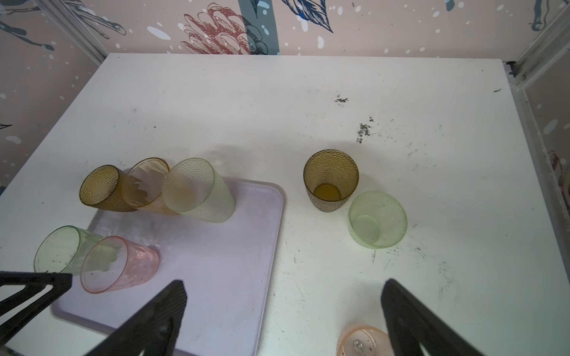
What's the lateral misalignment of the wide brown dimpled tumbler @ [331, 169] relative to the jaws in cm? Leave out the unit. Use signs: + is left.

-8.3

Quick one: lateral offset from the jaws to the tray @ [218, 256] in cm? Leave out the unit. Use signs: + is left.

+11.1

